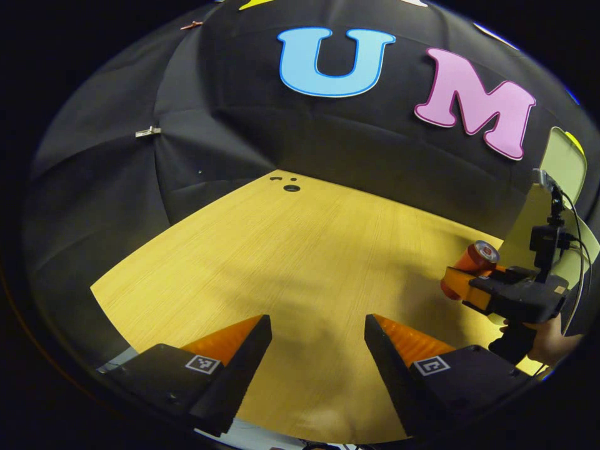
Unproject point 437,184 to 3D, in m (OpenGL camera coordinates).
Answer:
(0.414, 0.147, -0.493)

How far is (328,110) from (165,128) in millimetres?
557

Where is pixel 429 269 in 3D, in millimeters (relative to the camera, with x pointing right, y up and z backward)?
(294, -114, -377)

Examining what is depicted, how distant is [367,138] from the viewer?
0.499 m

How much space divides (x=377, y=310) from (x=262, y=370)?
0.699 feet

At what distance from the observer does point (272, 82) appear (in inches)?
17.76

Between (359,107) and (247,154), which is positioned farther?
(247,154)

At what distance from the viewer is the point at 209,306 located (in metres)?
0.269

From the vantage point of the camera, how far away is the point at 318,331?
25.4 centimetres

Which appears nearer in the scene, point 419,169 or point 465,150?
point 465,150

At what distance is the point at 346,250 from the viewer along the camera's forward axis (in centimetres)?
41.8

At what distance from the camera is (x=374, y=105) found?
41.6 cm

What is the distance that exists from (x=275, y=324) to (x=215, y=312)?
0.095 m

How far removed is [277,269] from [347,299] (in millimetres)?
140

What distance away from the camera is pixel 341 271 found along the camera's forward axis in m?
0.365

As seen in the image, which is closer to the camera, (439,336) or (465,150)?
(439,336)

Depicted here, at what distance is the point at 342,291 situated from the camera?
12.75 inches

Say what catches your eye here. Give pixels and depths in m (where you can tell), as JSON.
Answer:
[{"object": "desktop", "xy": [304, 250], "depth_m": 0.409}, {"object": "pale yellow-green panel", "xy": [563, 169]}]
